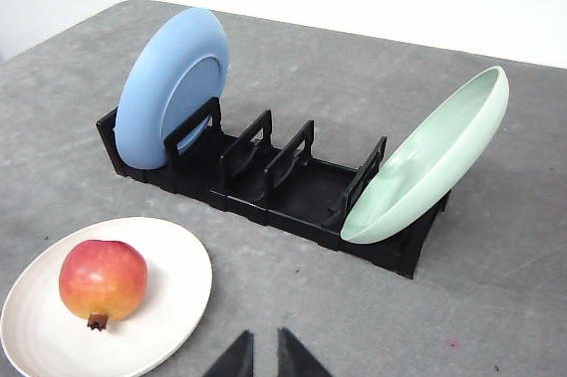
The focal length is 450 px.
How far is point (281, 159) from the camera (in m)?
0.490
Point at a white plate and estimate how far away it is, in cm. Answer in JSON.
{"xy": [49, 343], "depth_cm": 42.2}
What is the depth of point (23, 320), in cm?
43.4
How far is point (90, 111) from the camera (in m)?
0.717
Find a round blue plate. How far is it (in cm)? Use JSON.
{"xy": [179, 70], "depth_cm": 46.0}
